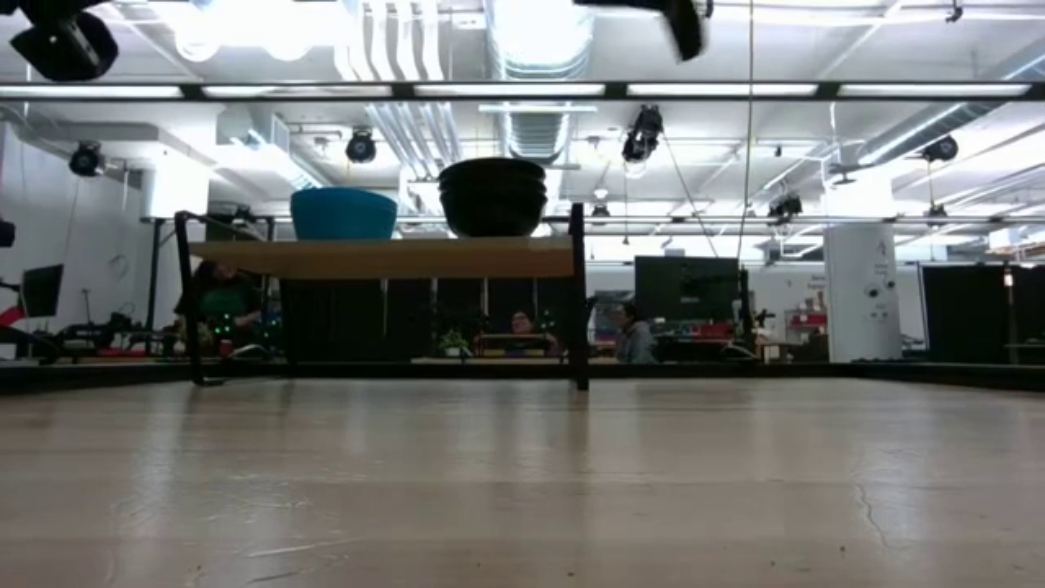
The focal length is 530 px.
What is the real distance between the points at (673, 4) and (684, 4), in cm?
1.0
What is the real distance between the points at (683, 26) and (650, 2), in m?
0.042
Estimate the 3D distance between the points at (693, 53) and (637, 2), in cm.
7.7
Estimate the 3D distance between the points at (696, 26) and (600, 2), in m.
0.088
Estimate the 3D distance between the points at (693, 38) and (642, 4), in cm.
6.0
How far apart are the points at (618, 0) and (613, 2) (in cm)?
0.4
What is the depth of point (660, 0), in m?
0.443
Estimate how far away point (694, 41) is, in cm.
46.5
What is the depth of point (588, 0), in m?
0.439
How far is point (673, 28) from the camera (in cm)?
48.2
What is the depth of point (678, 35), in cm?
45.7
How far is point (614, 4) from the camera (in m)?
0.436
